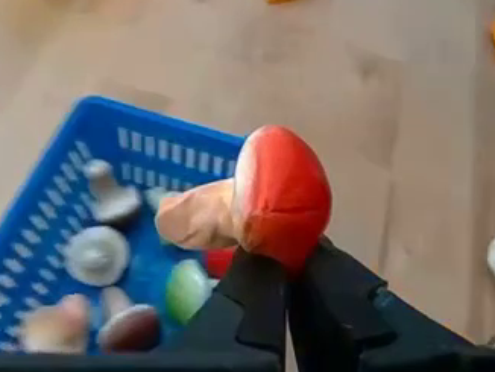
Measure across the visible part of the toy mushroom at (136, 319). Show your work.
True size ≈ 2.2 cm
Opposite edges: (107, 319), (158, 319)
Apparent size = 158 − 107 = 51 px
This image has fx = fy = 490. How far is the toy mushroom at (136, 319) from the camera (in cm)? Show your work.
Distance = focal length × true size / apparent size = 490 × 2.2 / 51 = 21.1 cm
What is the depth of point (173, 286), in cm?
22.7
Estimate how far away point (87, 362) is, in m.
0.04
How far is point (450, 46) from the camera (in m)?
0.35
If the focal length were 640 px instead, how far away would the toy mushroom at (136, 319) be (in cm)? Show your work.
Distance = focal length × true size / apparent size = 640 × 2.2 / 51 = 27.6 cm
